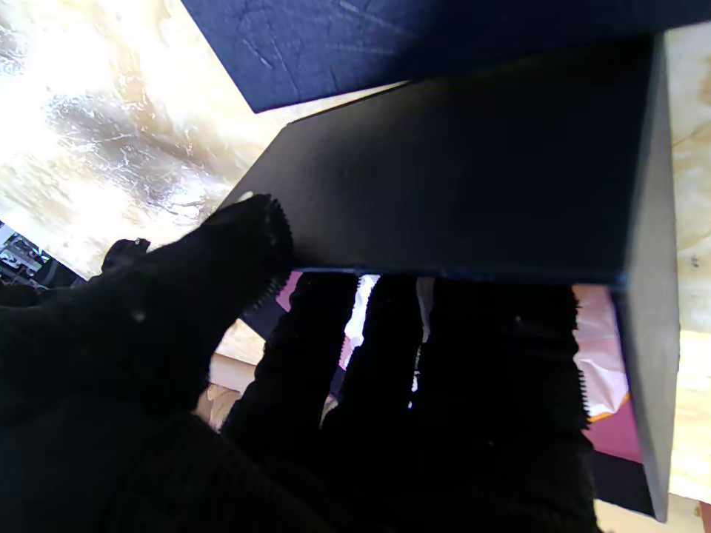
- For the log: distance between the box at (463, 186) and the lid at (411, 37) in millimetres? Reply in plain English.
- The real-world distance between the box at (463, 186) and the lid at (411, 37) is approximately 36 millimeters.
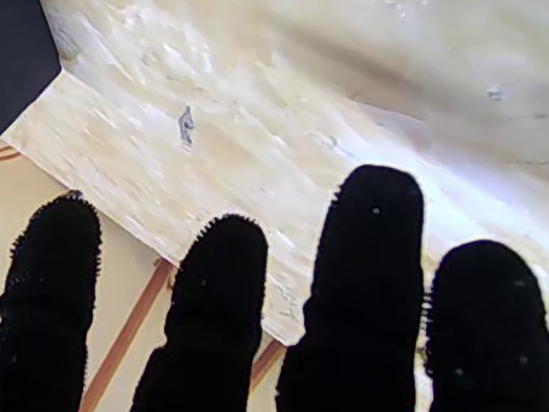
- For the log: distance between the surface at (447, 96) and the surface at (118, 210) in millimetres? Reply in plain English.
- The real-world distance between the surface at (447, 96) and the surface at (118, 210) is approximately 321 millimeters.
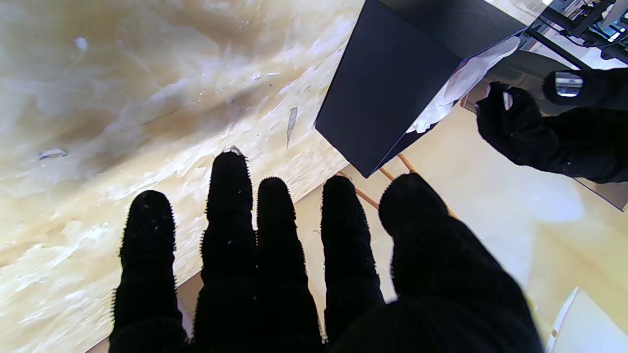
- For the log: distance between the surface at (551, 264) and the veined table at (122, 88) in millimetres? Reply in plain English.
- The real-world distance between the surface at (551, 264) and the veined table at (122, 88) is approximately 672 millimeters.
